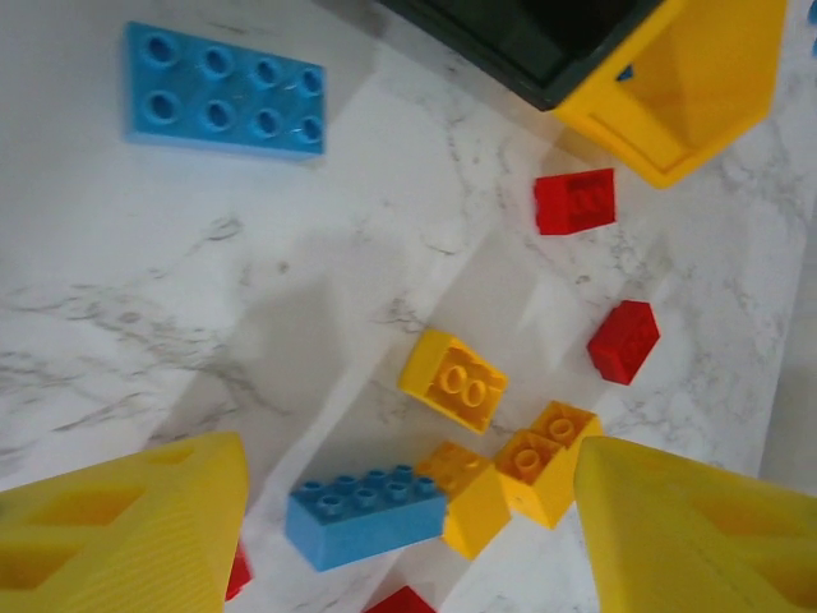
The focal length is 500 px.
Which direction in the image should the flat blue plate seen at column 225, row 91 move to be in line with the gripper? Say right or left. right
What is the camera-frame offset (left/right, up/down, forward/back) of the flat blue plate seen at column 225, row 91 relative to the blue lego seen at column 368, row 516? 0.042 m left, then 0.152 m up, then 0.040 m back
